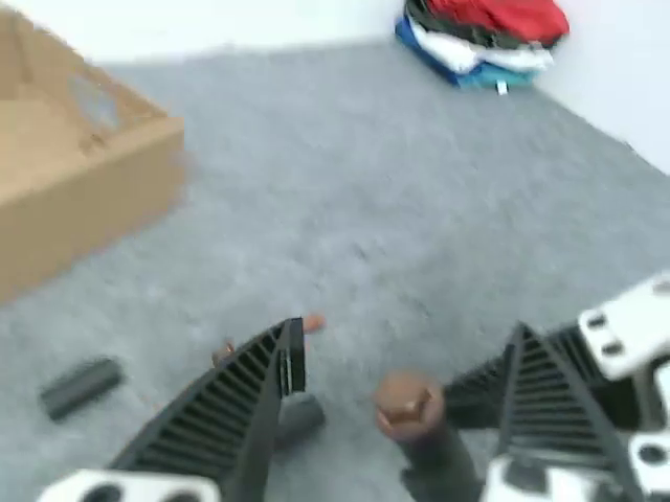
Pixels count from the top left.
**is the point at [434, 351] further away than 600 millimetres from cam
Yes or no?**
No

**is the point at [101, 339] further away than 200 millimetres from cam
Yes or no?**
Yes

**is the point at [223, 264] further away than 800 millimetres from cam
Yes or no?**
No

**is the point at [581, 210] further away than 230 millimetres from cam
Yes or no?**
Yes

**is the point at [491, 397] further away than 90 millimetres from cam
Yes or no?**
Yes

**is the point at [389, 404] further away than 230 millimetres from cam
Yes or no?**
No

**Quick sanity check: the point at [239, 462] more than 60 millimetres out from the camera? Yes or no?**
Yes

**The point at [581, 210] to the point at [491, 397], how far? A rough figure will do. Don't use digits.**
Three hundred ninety-two millimetres

